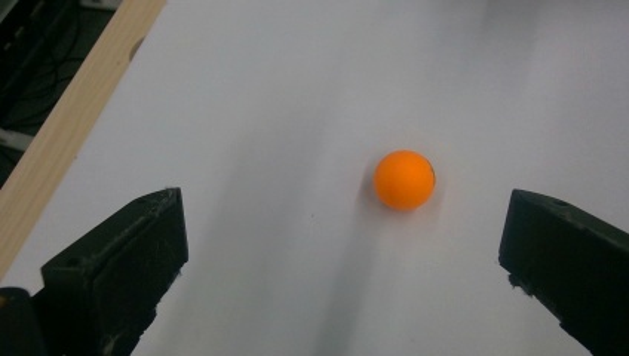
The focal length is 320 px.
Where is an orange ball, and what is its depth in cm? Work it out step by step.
Pixel: (405, 180)
Endpoints: (382, 201), (425, 158)
Apparent span = √((425 - 382)² + (201 - 158)²) = 61 px
True span ≈ 3.9 cm
Depth = focal length × true span / apparent span = 320 × 3.9 / 61 = 20.5 cm
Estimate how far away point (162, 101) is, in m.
0.322
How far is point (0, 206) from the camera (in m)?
0.339
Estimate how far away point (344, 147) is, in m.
0.263
